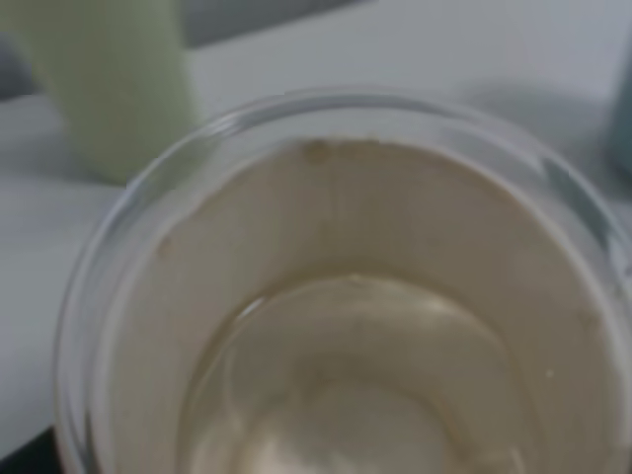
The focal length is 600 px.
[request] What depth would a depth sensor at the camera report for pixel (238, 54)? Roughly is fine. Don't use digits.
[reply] Two hundred two millimetres.
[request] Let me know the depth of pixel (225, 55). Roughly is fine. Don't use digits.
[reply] Two hundred two millimetres.
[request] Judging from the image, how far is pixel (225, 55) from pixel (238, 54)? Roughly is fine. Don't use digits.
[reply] Four millimetres.
